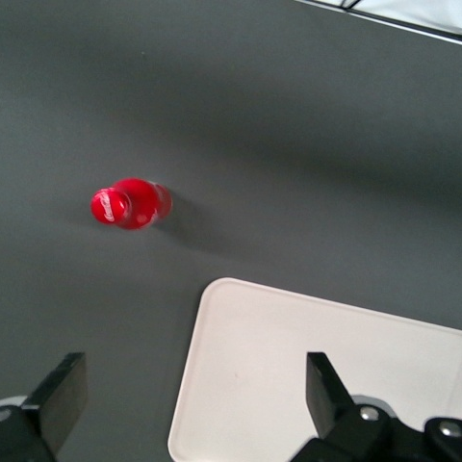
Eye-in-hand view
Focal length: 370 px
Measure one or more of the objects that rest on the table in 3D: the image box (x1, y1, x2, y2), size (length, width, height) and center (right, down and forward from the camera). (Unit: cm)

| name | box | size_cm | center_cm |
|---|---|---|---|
| red bottle | [90, 178, 172, 230] | [5.0, 4.6, 17.5] | [-9.3, -3.0, 39.1] |

